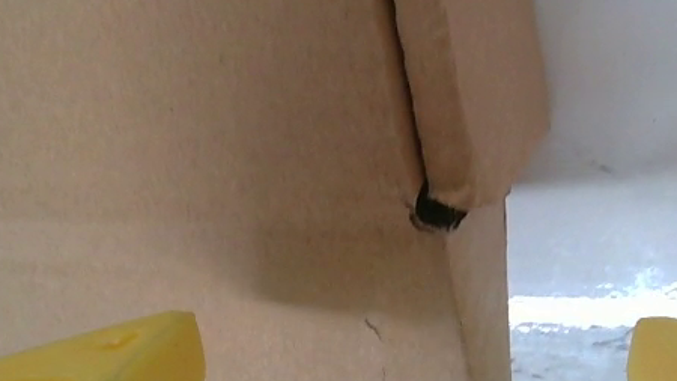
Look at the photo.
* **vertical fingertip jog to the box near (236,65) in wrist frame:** up by 4.0 centimeters
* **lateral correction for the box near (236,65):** left
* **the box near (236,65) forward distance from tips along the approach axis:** 1.9 centimeters
